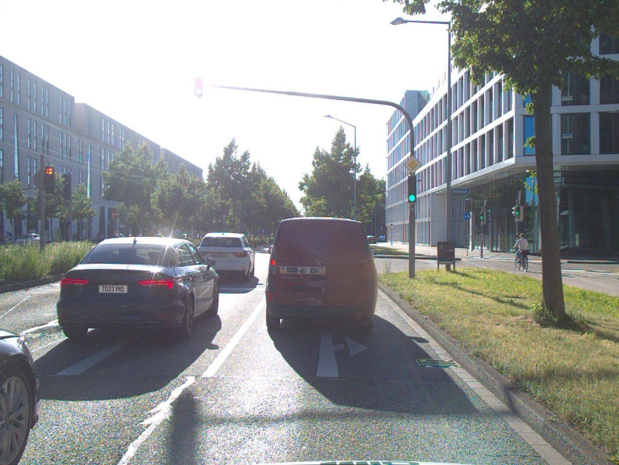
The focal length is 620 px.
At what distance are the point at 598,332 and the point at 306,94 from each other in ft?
43.2

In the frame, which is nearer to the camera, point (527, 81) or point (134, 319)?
point (134, 319)

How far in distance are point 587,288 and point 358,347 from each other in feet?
42.8

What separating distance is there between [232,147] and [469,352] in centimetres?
5985

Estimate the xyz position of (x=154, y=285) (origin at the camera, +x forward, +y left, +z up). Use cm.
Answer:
(824, 201, -66)

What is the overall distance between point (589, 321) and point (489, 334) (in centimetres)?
330

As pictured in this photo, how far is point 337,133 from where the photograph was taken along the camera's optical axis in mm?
64926

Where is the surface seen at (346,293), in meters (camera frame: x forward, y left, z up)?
(9.49, -0.56, -0.88)

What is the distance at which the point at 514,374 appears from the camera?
6415 mm

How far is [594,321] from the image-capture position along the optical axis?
426 inches

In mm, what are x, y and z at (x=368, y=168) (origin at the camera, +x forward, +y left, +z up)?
(66162, -6279, 6450)

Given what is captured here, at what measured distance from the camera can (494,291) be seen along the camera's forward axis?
1532 centimetres

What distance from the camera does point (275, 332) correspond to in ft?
32.2

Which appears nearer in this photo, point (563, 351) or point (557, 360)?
point (557, 360)

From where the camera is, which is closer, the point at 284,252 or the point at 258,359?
the point at 258,359

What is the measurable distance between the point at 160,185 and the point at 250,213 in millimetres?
12171

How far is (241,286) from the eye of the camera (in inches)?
692

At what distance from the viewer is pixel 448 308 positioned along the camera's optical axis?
38.5 feet

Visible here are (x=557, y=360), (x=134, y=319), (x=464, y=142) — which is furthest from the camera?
(x=464, y=142)

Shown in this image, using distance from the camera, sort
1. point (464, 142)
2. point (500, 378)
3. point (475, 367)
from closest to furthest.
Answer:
point (500, 378) → point (475, 367) → point (464, 142)

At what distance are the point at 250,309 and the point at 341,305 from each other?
3739 millimetres

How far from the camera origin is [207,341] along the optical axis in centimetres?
901

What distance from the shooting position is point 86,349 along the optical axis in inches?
325
